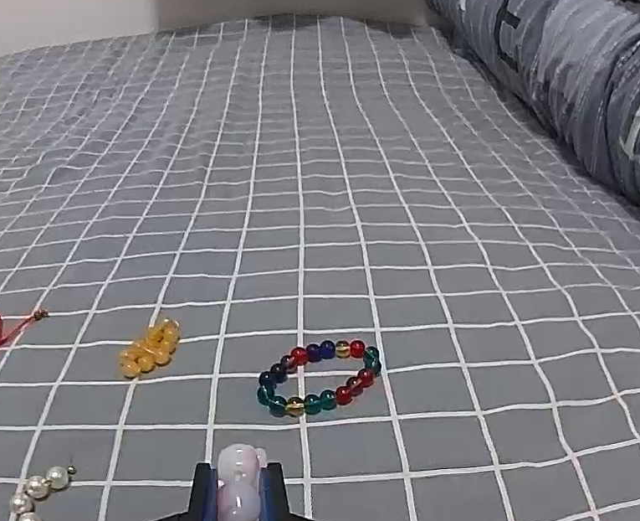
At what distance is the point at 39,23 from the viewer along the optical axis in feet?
3.249

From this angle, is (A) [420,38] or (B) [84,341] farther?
(A) [420,38]

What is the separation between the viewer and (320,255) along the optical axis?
16.22 inches

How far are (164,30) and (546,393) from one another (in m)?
1.071

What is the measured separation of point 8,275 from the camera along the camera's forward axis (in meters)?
0.389

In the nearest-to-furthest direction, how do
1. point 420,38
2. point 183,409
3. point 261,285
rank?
1. point 183,409
2. point 261,285
3. point 420,38

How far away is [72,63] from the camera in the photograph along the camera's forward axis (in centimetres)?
93.6

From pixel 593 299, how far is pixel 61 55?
1.084m

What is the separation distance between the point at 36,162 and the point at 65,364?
43.7 centimetres

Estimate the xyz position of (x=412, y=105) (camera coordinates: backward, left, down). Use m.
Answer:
(-0.761, -0.146, -0.239)

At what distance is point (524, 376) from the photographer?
29.6cm

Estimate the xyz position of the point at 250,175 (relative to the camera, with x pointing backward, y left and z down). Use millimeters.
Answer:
(-557, 74, -94)

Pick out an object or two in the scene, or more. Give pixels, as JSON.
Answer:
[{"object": "multicoloured bead bracelet", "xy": [320, 379]}, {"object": "pale pink bead bracelet", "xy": [240, 517]}]

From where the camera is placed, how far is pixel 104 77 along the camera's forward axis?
0.882m

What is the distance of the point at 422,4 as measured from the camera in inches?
41.85

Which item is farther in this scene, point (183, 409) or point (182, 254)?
point (182, 254)

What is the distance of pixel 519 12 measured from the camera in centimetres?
67.2

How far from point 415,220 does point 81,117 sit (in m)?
0.576
